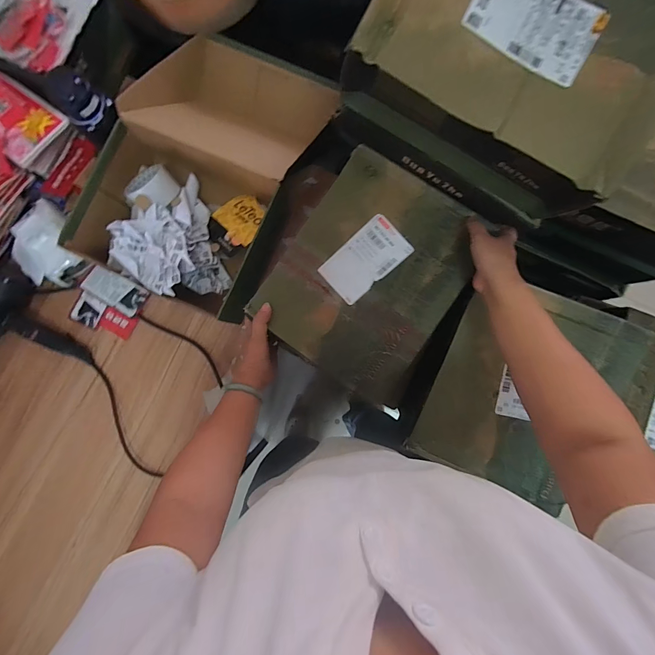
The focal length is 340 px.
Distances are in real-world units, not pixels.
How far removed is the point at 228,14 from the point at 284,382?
1140 millimetres

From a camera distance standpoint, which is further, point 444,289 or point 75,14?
point 75,14

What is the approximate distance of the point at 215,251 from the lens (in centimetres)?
63.7

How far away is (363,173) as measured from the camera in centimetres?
52.0

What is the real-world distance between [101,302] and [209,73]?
1.713 ft

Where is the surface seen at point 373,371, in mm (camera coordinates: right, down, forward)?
(68, 64, 511)

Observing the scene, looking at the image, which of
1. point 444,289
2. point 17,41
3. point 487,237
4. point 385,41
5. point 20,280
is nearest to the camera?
point 385,41

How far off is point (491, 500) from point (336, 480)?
0.393 feet

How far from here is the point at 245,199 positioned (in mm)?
680

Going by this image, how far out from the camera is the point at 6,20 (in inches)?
22.45

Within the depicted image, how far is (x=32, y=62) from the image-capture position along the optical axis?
580 millimetres

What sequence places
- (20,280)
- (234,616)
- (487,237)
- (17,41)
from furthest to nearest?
(20,280) > (17,41) > (487,237) > (234,616)

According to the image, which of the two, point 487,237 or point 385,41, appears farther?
point 487,237

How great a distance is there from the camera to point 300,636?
18.2 cm

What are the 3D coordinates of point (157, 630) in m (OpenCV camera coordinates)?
(-0.098, 0.174, 0.205)

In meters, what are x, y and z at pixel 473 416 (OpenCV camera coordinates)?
(0.228, 0.139, 0.549)

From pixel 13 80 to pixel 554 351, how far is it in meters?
0.98

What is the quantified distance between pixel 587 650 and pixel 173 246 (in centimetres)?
61.9

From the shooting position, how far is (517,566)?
0.21 m

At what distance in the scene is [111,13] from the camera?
25.46 inches

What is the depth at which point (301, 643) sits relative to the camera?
0.18m

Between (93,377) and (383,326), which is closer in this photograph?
(383,326)

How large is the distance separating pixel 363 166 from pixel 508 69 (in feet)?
0.73
